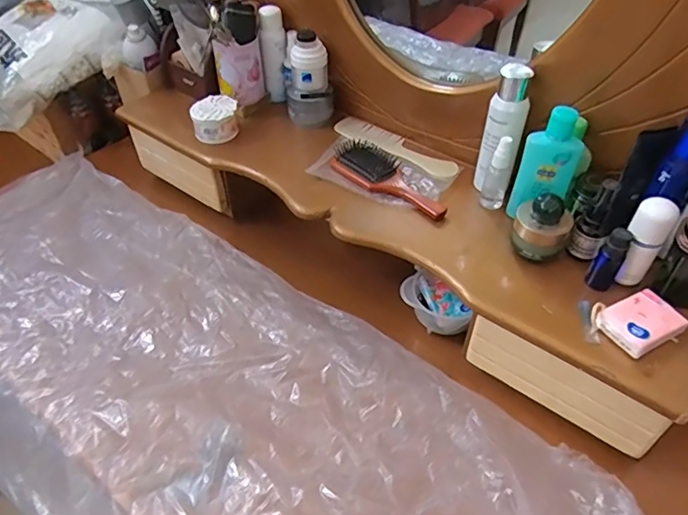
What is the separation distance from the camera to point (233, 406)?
2.064 ft

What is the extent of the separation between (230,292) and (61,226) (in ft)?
1.05

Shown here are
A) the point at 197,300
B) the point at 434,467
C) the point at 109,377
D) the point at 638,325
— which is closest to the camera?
the point at 638,325

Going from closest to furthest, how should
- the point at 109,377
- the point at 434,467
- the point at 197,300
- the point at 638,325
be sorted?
the point at 638,325 < the point at 434,467 < the point at 109,377 < the point at 197,300

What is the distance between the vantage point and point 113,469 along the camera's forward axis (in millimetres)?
575

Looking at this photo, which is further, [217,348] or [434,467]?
[217,348]

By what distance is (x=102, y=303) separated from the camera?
2.400 ft

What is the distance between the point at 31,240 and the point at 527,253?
0.73 metres

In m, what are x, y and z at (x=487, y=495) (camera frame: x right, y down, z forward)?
(0.153, 0.254, 0.557)

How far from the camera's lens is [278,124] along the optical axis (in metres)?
0.84

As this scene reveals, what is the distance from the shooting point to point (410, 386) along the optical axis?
0.62 m

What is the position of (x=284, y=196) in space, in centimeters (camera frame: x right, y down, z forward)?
(-8.0, -8.2, 70.8)

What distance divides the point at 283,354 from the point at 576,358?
0.34m

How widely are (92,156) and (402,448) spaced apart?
0.81m

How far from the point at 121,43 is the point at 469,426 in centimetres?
81.8

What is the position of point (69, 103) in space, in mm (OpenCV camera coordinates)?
(-518, -290, 984)

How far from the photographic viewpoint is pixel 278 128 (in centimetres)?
83.5

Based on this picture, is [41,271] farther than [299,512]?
Yes

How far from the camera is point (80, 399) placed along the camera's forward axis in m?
0.62

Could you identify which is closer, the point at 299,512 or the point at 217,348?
the point at 299,512

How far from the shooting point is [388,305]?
0.80 metres

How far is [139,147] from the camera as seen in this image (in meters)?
0.89

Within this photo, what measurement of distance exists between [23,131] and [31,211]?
0.37 metres
